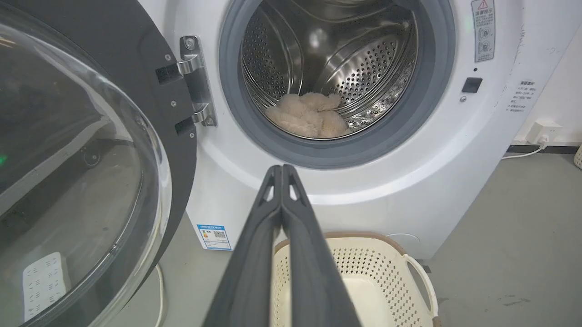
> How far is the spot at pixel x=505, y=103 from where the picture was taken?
0.307 metres
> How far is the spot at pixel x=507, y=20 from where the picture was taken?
0.260 metres
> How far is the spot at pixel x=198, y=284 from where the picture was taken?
0.560 metres
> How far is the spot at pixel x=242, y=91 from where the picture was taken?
0.363 metres
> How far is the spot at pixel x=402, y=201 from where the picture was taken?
0.439 metres
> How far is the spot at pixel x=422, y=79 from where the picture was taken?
0.338 metres
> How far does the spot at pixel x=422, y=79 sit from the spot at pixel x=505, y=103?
0.121 metres
